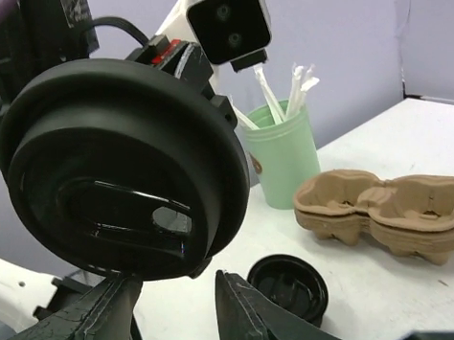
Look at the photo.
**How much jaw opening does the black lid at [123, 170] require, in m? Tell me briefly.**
The physical width of the black lid at [123, 170] comes out to 0.082 m.

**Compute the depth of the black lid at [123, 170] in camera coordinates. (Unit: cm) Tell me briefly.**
Along the camera's viewing axis, the black lid at [123, 170] is 11.2 cm out.

